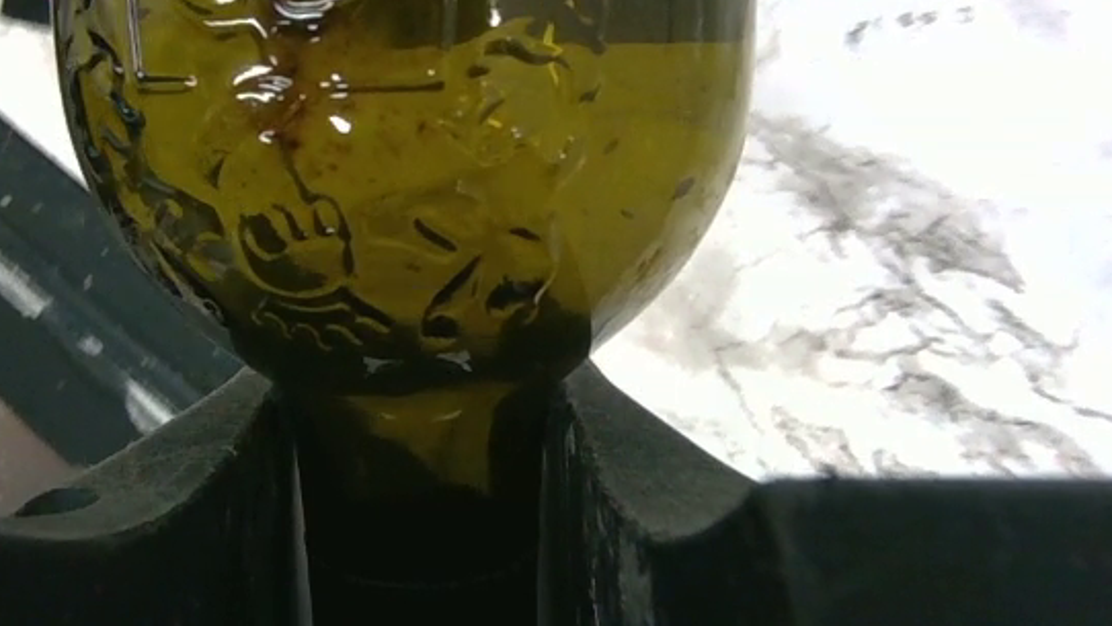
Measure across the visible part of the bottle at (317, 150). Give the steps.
Actual span ≈ 7.6 cm
Edges: (78, 150), (739, 150)
Span in pixels = 739 - 78 = 661 px
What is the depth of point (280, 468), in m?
0.099
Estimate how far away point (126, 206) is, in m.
0.097
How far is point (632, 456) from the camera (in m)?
0.083
